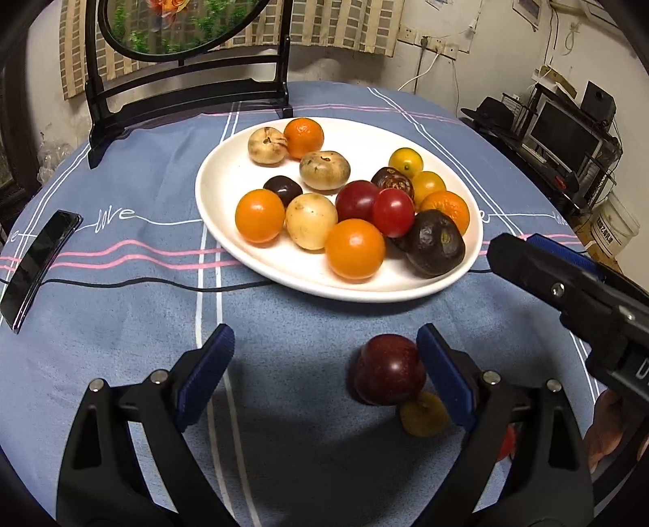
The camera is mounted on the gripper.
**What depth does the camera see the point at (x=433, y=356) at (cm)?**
9.2

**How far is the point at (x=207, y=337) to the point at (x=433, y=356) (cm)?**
12.0

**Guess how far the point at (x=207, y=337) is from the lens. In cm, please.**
12.8

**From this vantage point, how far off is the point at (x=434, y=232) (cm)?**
14.8

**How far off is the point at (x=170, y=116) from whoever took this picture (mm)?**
342

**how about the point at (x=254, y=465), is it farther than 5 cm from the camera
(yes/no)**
yes

